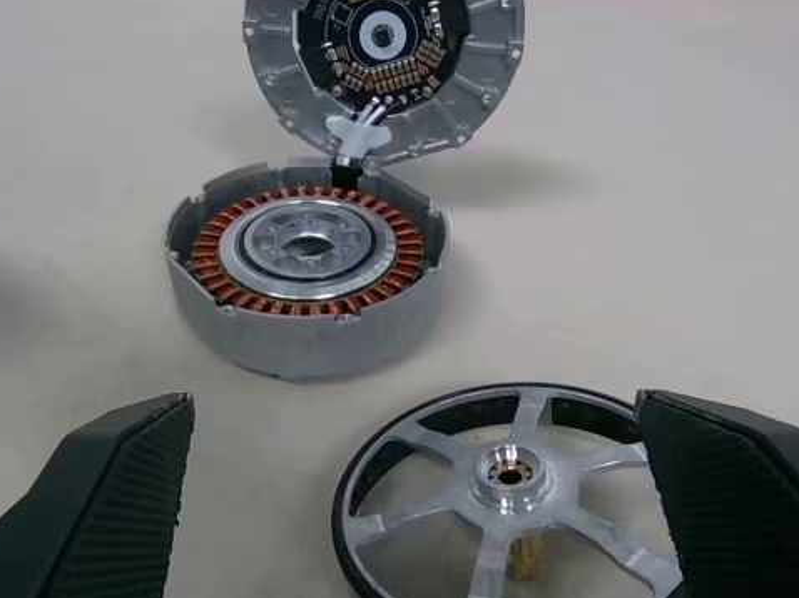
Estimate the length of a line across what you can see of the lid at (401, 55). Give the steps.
Actual span ≈ 9.3 cm
Edges: (249, 55), (520, 55)
Span in pixels = 520 − 249 = 271 px
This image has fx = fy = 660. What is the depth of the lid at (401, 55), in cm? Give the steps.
Distance = focal length × actual span / span in pixels = 660 × 9.3 / 271 = 22.6 cm
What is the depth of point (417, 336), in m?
0.209
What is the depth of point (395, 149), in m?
0.241
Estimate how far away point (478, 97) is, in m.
0.232
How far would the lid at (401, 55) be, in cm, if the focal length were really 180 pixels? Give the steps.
Distance = focal length × actual span / span in pixels = 180 × 9.3 / 271 = 6.2 cm
